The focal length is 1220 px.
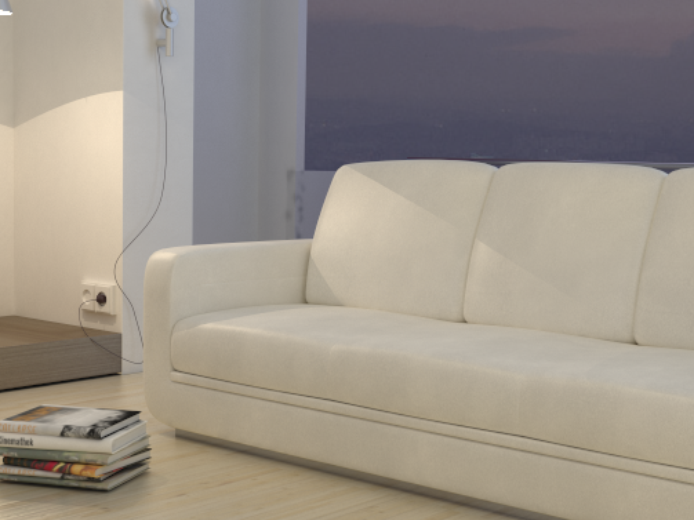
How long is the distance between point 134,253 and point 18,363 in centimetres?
63

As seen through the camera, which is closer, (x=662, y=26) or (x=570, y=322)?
(x=570, y=322)

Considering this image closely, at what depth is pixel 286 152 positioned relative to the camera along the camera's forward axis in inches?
304

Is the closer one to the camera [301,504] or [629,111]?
[301,504]

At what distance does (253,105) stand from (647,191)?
4724 mm

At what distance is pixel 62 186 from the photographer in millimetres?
4963

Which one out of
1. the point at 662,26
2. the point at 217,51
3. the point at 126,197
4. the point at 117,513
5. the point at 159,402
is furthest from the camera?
the point at 662,26

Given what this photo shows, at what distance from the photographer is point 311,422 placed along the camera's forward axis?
3328 mm

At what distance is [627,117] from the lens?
431 inches

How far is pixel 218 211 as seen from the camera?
7.65 meters

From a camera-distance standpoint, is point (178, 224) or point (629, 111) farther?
point (629, 111)

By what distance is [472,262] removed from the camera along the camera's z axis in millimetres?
3669

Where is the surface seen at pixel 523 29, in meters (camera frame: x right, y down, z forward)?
(1.58, -2.06, 10.90)

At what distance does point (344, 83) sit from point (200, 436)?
762cm

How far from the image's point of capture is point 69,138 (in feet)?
16.1

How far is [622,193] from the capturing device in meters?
3.40

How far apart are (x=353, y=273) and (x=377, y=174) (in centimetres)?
34

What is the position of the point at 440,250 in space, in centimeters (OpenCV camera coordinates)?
(29, -3, 373)

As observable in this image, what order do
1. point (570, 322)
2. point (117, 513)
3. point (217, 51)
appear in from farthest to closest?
1. point (217, 51)
2. point (570, 322)
3. point (117, 513)

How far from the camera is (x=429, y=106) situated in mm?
10975

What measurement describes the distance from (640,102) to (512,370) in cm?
848

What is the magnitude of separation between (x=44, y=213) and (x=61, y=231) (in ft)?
0.42

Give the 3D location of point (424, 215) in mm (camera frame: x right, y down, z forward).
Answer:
(242, -138, 3808)
